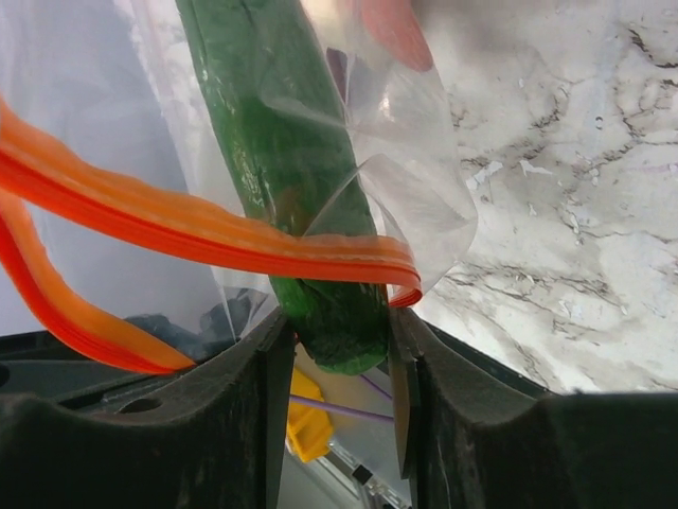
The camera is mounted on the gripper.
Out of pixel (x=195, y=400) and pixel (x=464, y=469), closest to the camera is pixel (x=464, y=469).
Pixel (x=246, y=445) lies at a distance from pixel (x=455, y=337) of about 31.5 cm.
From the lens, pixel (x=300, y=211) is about 12.2 cm away.
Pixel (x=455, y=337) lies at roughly 37.7 cm from the camera.
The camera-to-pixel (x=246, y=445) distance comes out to 8.5 cm.
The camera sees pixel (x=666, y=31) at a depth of 16.0 cm.
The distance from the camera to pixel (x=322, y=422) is 77.8 cm.
